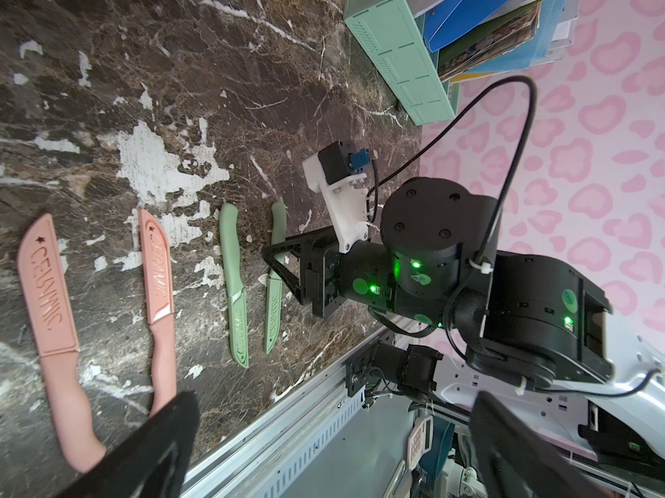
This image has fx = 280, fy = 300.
Is the point at column 419, row 247 in excess of 9 centimetres from the lens?

Yes

Along the viewing direction, how far away is the pink knives @ column 51, row 319? Roughly is fine. Use a full sentence.

From the viewpoint of this photo, the pink knives @ column 51, row 319 are 18 centimetres away.

Please report the distance between the lens and the point at column 618, row 194. Roughly is fine. Use a full sentence.

The point at column 618, row 194 lies at roughly 60 centimetres from the camera.

How far is the point at column 656, row 340 from me, looking through this camera? Roughly is fine. Use a full sentence.

The camera is separated from the point at column 656, row 340 by 60 centimetres.

Which is closest to the camera between the point at column 659, row 208 and the point at column 454, row 304? Use a full sentence.

Measured from the camera, the closer of the point at column 659, row 208 and the point at column 454, row 304 is the point at column 454, row 304.

What distance is the point at column 424, row 223 from the camera at? Roughly is fine. Use a full sentence.

As far as I can tell, the point at column 424, row 223 is 18 centimetres from the camera.

Depth estimate for the point at column 598, row 387, please. Roughly is fine. Use a full sentence.

The point at column 598, row 387 appears at a camera distance of 19 centimetres.

